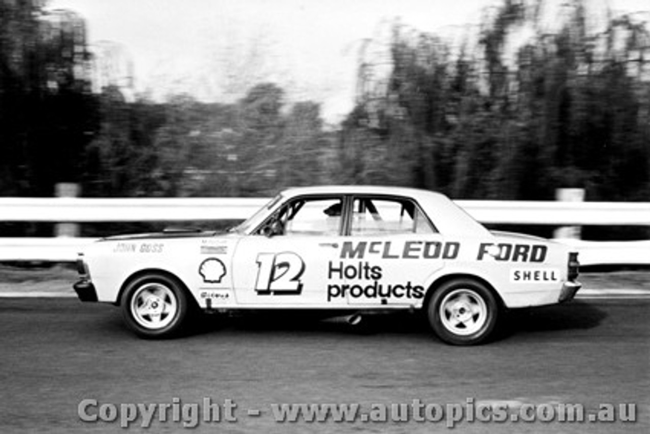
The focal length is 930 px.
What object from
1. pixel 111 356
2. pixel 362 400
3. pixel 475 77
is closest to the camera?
pixel 362 400

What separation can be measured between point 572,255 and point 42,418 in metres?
4.57

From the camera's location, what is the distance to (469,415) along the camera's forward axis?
603cm

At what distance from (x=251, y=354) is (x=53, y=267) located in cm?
548

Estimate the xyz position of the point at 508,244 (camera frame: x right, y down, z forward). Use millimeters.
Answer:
(1560, 233, 7926)

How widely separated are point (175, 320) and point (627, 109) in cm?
792

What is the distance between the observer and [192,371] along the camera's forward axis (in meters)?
7.08

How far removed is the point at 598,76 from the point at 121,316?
7.74 m

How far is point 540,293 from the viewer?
25.8 feet

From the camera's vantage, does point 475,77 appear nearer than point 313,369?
No

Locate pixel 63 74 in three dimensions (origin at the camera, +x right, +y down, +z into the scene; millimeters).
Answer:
(-3879, -2119, 13852)

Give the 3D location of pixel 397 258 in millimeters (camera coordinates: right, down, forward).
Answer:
(617, 352, 7895)

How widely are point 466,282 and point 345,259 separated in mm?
1046

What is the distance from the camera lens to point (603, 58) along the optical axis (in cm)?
1327

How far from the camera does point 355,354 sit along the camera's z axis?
7.63 metres

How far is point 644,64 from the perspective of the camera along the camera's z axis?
1329cm

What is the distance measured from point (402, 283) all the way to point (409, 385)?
1.33 meters

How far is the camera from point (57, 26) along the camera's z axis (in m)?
13.8

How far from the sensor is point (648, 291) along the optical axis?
10.7 m

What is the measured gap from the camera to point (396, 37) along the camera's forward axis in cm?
1373

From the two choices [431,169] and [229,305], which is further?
[431,169]

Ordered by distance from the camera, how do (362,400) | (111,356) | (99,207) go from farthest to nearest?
(99,207), (111,356), (362,400)

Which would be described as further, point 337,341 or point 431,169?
point 431,169
